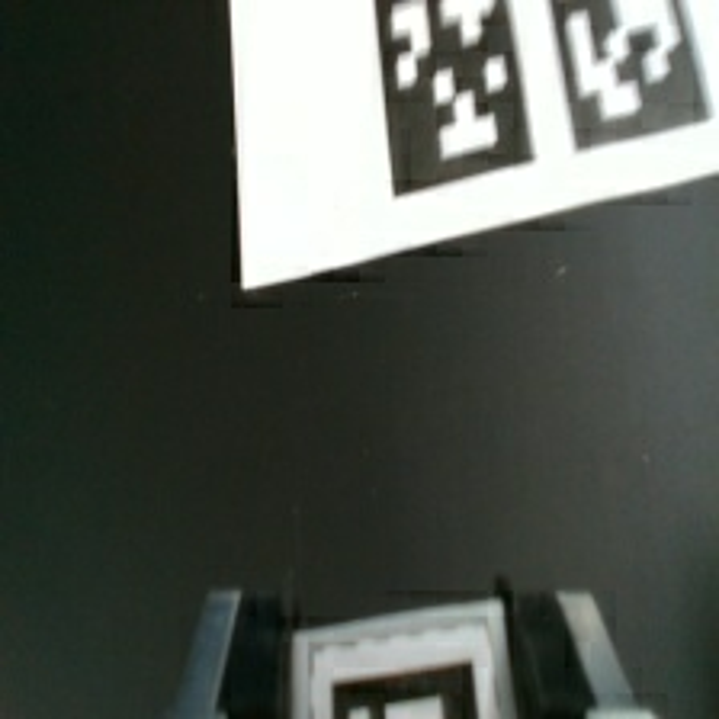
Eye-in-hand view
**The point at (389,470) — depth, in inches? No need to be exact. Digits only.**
6

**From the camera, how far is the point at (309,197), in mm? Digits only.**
172

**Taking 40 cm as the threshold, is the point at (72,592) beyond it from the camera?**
no

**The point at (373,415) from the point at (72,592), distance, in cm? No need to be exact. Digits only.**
10

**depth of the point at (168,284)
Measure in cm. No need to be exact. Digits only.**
17

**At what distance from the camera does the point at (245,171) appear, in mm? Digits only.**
175

